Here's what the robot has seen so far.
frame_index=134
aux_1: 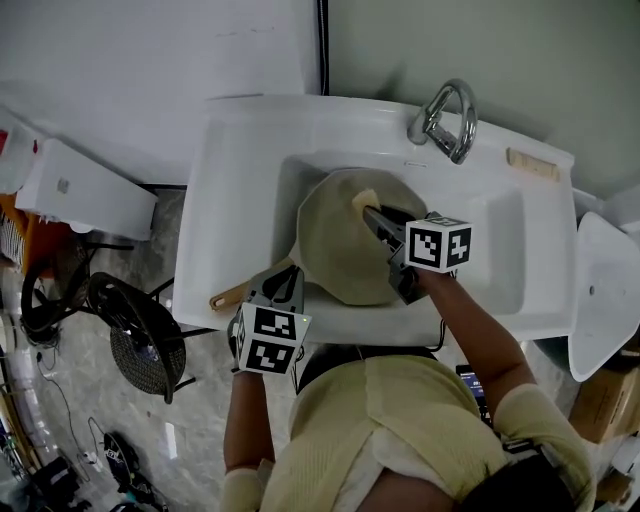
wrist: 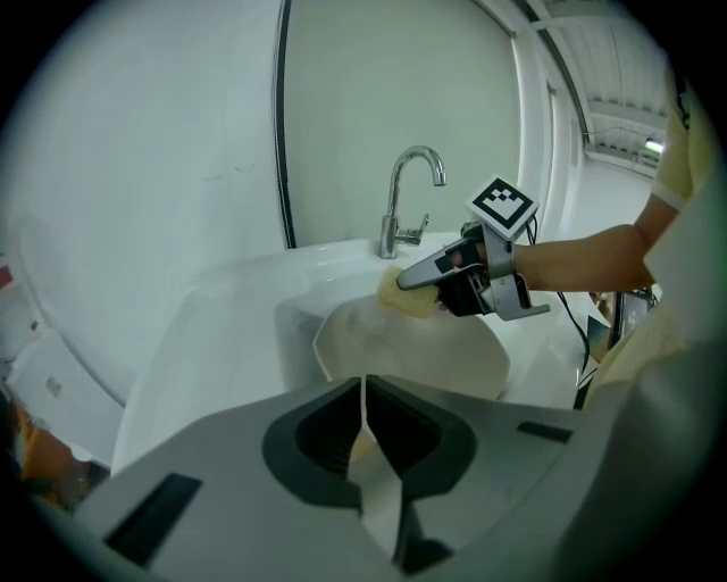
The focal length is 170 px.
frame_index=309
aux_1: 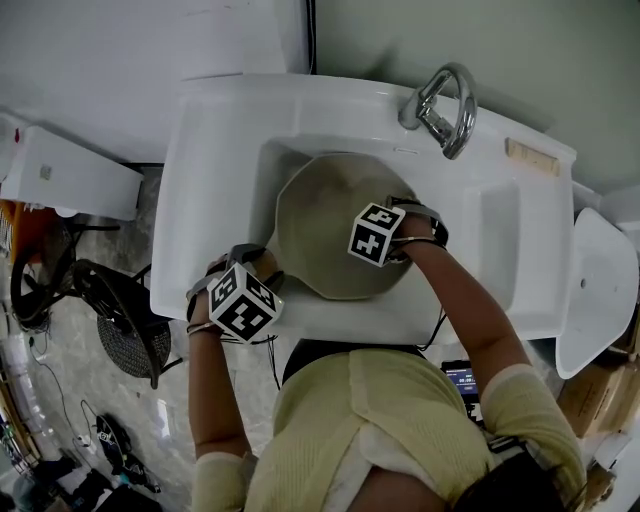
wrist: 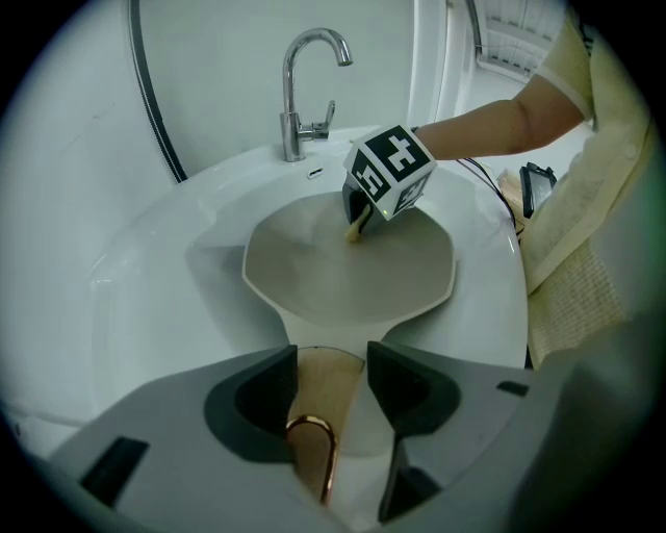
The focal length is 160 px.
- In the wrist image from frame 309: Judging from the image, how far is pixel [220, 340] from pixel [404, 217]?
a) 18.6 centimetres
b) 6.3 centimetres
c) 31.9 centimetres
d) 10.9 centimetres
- c)
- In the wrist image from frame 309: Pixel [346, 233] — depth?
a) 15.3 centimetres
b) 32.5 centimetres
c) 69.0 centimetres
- b)
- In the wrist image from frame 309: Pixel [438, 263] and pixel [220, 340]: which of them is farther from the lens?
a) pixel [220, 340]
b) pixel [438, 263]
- b)
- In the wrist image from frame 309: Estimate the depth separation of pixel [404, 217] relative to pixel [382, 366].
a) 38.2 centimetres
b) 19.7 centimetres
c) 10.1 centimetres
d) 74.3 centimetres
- b)
